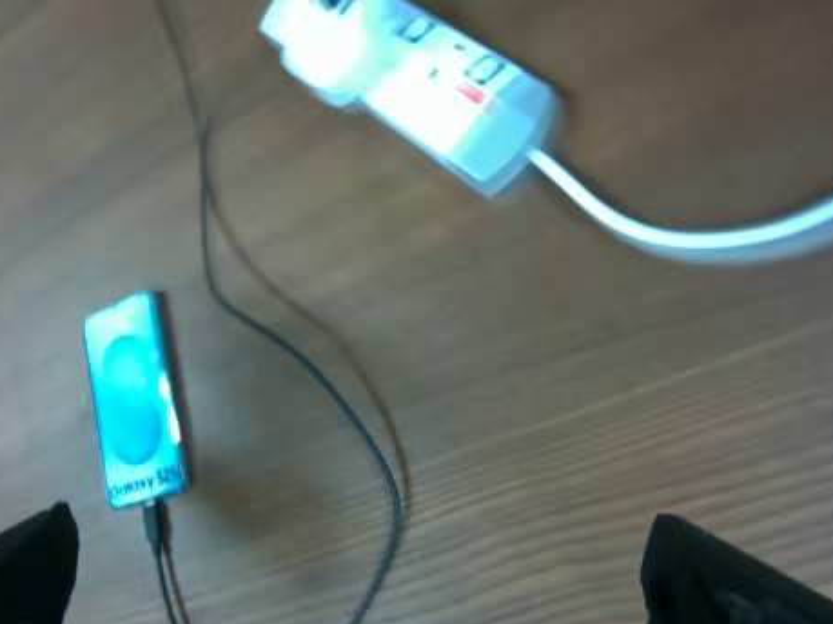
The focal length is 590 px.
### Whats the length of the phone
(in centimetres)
approx. 14.4 centimeters

